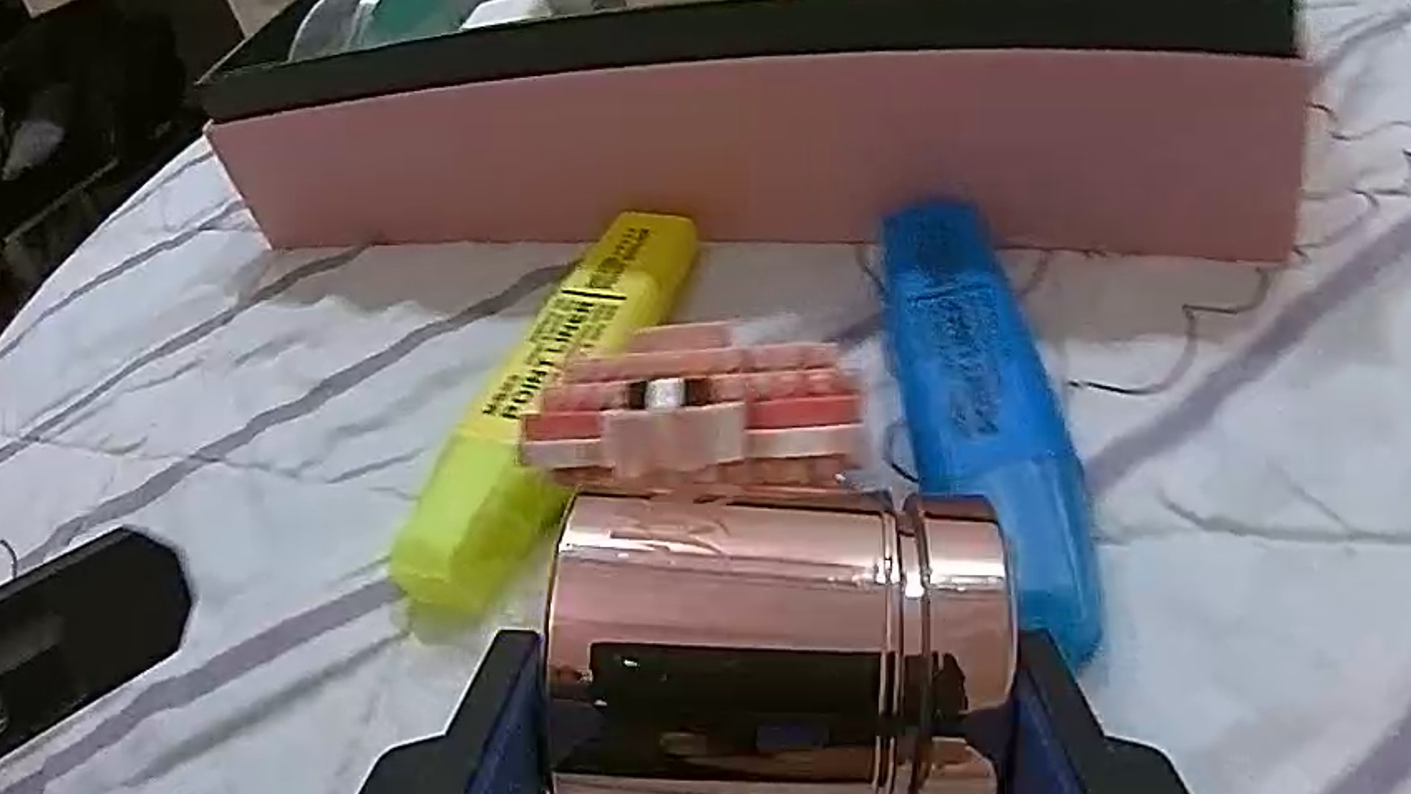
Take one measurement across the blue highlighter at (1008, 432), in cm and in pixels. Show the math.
Physical size ≈ 2.6 cm
Endpoints: (908, 466), (1064, 414)
Size in the image = sqrt((1064 - 908)^2 + (466 - 414)^2) = 164 px
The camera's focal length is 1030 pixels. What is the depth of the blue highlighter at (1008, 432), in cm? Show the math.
Depth = focal length * physical size / size in the image = 1030 * 2.6 / 164 = 16.3 cm
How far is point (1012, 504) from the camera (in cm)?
14.3
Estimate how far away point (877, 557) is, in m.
0.10
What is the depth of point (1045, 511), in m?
0.14
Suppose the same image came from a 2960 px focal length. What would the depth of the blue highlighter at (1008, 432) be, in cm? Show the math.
Depth = focal length * physical size / size in the image = 2960 * 2.6 / 164 = 46.9 cm
